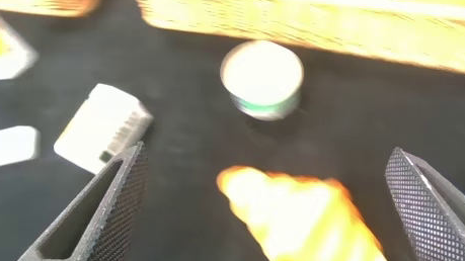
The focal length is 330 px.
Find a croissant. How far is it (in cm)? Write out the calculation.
Location: (306, 231)
Opposite edges: (269, 260), (351, 200)
Span in pixels = √((351 − 269)² + (260 − 200)²) = 102 px
Real span ≈ 8.2 cm
Distance = focal length × real span / span in pixels = 330 × 8.2 / 102 = 26.5 cm
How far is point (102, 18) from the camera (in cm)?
41.1
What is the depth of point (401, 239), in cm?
27.2
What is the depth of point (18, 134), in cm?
36.9
